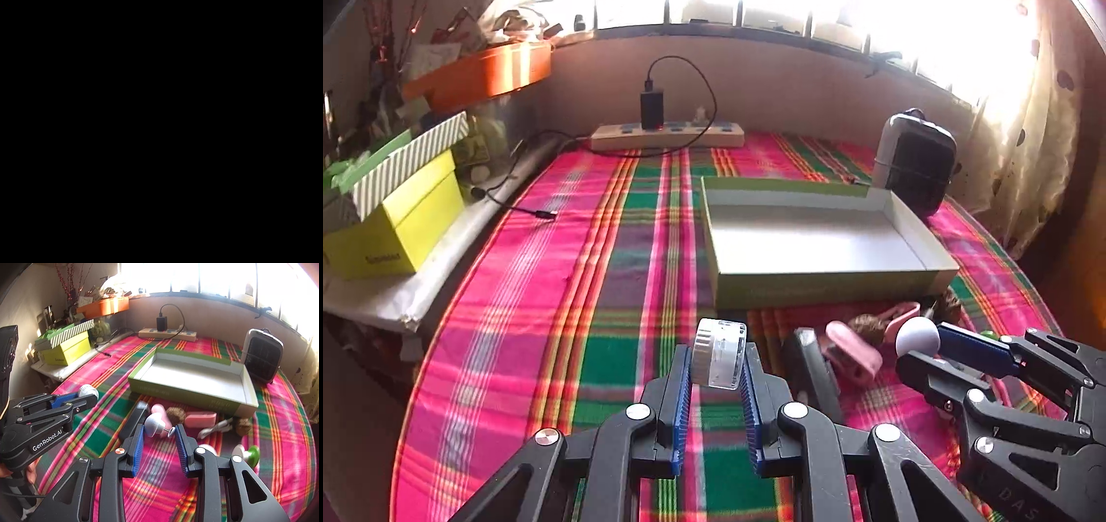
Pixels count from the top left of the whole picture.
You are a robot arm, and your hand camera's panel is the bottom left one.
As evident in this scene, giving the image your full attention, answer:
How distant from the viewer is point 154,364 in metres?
0.310

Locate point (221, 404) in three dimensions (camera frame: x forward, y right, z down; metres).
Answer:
(0.179, 0.101, 0.012)

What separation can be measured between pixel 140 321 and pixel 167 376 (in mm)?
483

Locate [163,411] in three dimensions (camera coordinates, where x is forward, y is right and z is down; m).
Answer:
(0.176, 0.007, 0.021)

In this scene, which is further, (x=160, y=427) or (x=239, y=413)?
(x=239, y=413)

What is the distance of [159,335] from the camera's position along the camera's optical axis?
0.476m

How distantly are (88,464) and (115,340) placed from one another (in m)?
0.581

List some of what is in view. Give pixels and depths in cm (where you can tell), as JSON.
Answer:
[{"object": "white cable", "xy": [216, 427]}, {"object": "empty green-sided tray", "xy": [179, 395], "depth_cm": 20.2}, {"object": "black case", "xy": [133, 420], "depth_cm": 16.2}, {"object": "small heater", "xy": [262, 356]}, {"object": "white mushroom-shaped knob", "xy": [154, 425], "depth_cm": 11.1}]

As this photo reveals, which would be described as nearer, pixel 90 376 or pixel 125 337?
pixel 90 376

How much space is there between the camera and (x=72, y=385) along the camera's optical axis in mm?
275

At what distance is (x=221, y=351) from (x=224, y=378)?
193 mm

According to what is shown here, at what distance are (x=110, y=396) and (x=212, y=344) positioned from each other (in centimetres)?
43.1

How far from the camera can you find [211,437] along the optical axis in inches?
6.50

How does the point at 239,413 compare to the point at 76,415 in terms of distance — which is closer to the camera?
the point at 239,413

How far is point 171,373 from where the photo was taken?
0.921ft

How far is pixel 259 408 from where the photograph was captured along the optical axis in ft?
0.633

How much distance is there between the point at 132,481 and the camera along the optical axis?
4.87 inches

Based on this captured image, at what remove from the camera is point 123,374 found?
0.291 meters
